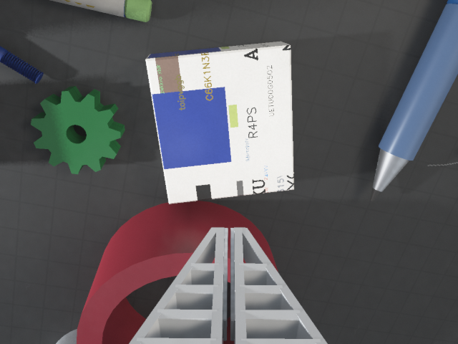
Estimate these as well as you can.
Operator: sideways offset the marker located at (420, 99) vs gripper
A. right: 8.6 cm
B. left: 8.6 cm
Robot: A
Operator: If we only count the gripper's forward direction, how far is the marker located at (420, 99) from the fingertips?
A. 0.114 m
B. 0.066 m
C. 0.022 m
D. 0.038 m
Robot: B
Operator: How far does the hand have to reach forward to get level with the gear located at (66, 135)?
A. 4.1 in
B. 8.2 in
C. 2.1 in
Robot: C
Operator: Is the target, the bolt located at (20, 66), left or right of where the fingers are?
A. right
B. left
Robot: B
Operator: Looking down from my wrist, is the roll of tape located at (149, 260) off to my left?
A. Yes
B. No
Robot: A
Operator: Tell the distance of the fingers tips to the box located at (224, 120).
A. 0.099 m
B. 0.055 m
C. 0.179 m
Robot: B
